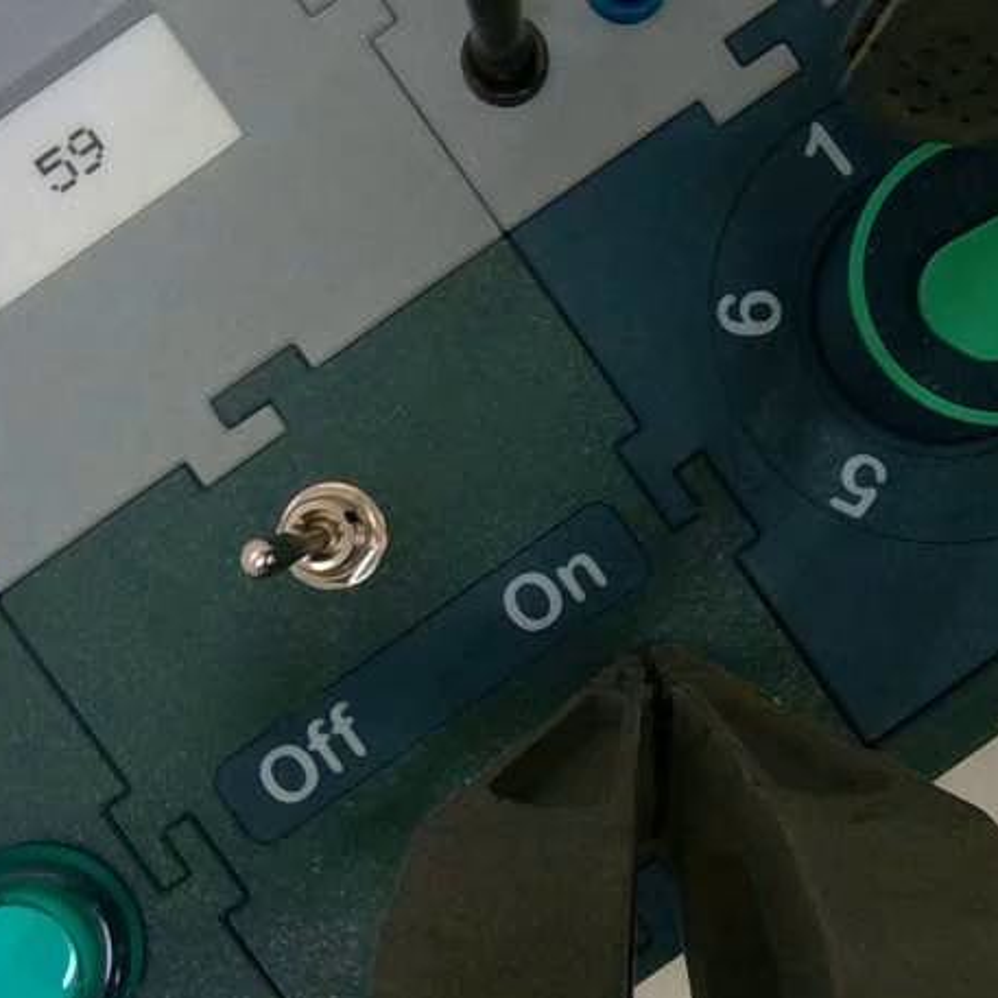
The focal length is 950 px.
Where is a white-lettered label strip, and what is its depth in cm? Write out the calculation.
Location: (424, 667)
Opposite edges: (231, 811), (629, 535)
Size in pixels = √((629 - 231)² + (811 - 535)²) = 484 px
True size ≈ 7.7 cm
Distance from the camera = focal length · true size / size in pixels = 950 · 7.7 / 484 = 15.1 cm
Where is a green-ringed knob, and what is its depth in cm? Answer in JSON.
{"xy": [994, 278], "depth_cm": 12.8}
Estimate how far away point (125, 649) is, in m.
0.149
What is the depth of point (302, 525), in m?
0.146
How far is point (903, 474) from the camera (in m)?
0.149
